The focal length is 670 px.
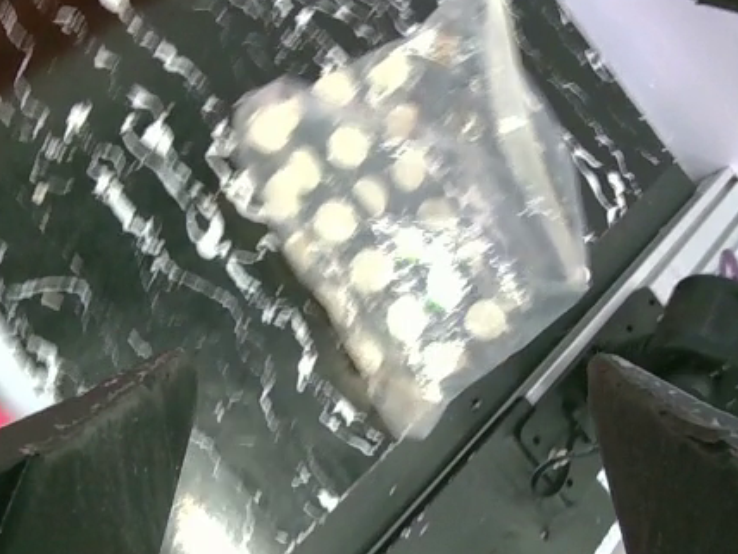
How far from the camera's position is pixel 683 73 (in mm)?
661

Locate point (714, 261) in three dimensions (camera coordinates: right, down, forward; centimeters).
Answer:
(33.5, -1.5, 63.1)

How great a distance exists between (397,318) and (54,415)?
0.378m

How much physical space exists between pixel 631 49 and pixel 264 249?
0.455 meters

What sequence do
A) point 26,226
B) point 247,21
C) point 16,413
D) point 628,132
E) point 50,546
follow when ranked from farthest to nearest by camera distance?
point 628,132 > point 247,21 > point 26,226 > point 16,413 > point 50,546

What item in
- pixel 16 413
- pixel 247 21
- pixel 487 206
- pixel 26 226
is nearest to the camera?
pixel 16 413

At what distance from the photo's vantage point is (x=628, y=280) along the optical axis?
22.74 inches

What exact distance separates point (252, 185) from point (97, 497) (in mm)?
373

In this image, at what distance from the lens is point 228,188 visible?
0.454m

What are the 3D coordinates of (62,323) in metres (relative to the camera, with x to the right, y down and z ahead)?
(-0.173, 0.026, 0.389)

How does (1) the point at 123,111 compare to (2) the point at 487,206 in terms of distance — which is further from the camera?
(2) the point at 487,206

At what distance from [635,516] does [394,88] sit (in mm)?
458

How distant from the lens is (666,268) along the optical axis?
601 millimetres

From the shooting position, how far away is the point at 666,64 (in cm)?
66.8

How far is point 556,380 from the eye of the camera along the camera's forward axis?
0.507 meters

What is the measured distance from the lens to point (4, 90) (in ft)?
1.360

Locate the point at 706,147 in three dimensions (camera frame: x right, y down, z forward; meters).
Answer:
(0.356, -0.137, 0.689)

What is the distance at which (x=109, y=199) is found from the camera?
420mm

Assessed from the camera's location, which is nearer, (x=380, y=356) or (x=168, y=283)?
(x=168, y=283)

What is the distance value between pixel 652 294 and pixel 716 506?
0.526 metres

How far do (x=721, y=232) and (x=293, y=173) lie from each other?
44.1cm

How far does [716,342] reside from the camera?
0.398m

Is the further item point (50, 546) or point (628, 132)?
point (628, 132)
